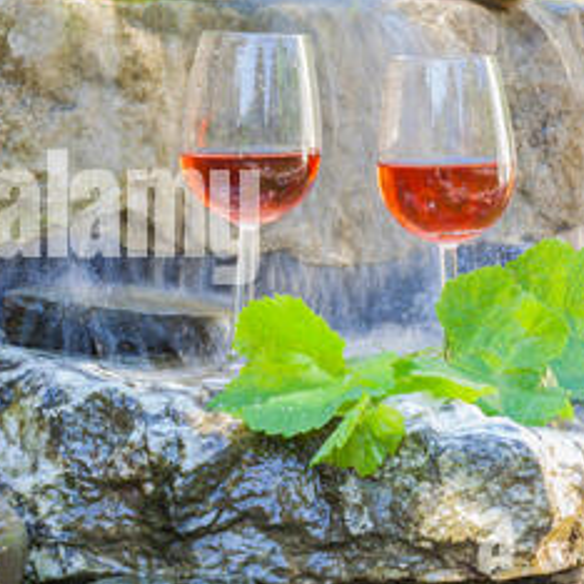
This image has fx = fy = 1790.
1. How much is the width of the wine glass at (x=250, y=136)? Measure in centimetres.
8
2. length the grape leaf at (x=328, y=385) please
Measure in centimetres.
14
3. Which of the two, the grape leaf at (x=328, y=385) or the wine glass stem at (x=245, y=265), is further from the camera?
wine glass stem
